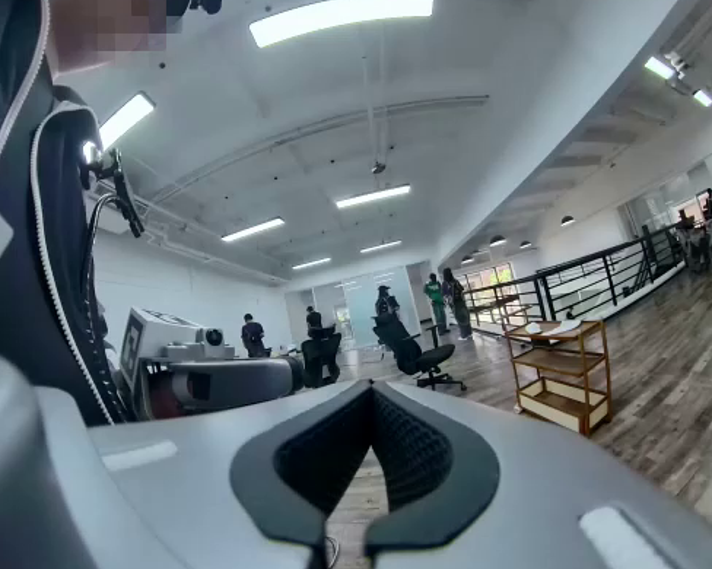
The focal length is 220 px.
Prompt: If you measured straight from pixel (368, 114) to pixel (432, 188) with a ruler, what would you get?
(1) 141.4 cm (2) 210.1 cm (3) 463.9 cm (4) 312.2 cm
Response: (4)

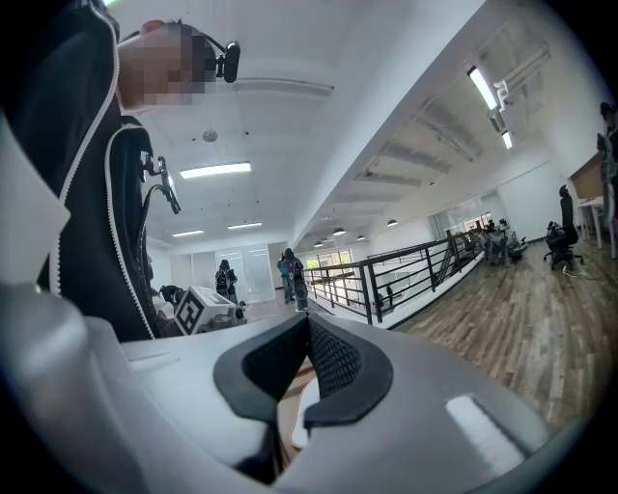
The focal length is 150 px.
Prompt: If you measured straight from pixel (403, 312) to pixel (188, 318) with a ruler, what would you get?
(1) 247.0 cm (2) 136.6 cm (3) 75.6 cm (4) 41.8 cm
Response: (1)

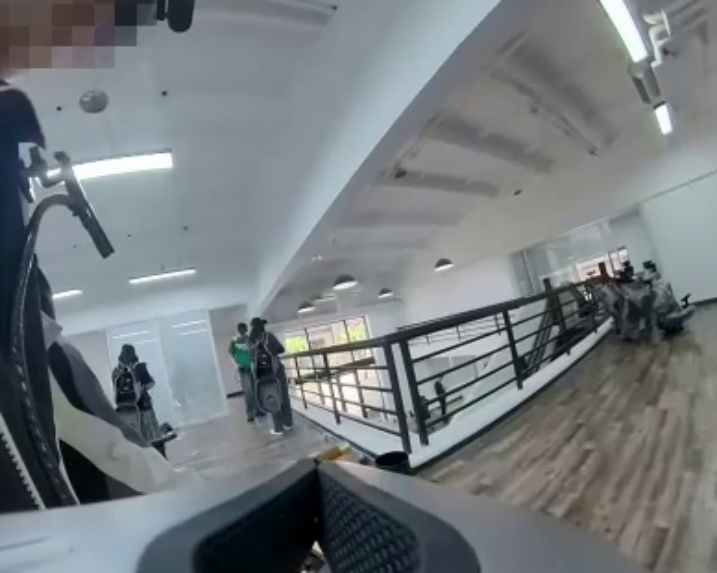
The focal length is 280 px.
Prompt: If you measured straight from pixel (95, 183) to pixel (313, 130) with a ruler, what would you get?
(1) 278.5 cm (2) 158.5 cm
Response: (1)

